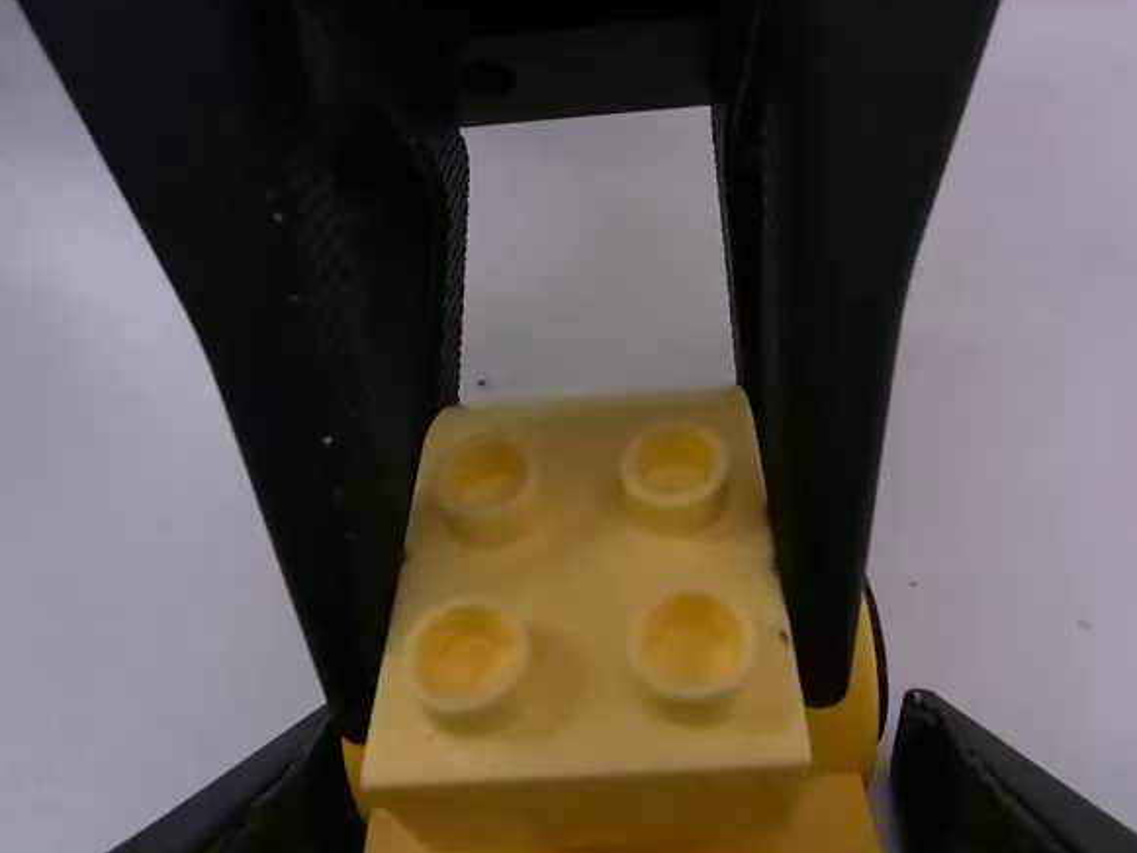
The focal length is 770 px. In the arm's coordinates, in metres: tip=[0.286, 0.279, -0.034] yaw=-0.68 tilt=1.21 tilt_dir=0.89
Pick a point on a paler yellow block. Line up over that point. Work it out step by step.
Paler yellow block: pixel (590, 683)
Going straight down, the gripper lands at: (634, 738)
Gap right in the image ≈ -0.003 m
Gap up in the image ≈ -0.011 m, after correcting for the viewing angle (in raw pixels, the point is above the landing spot)
Image right, in the arm's axes = (cos(yaw), sin(yaw)) = (cos(-0.68), sin(-0.68)) = (0.778, -0.629)
Image up, in the arm's axes = (-sin(yaw), cos(yaw)) = (0.629, 0.778)
Move = gap right · image right + gap up · image up = -0.003 · (0.778, -0.629) + (-0.011) · (0.629, 0.778) = (-0.009, -0.007) m
Target = tip + move = (0.286, 0.279) + (-0.009, -0.007) = (0.277, 0.272) m
Length of the move = √((-0.009)² + (-0.007)²) = 0.011 m
Lined up already (within 0.02 m)? 0.011 < 0.02, so yes
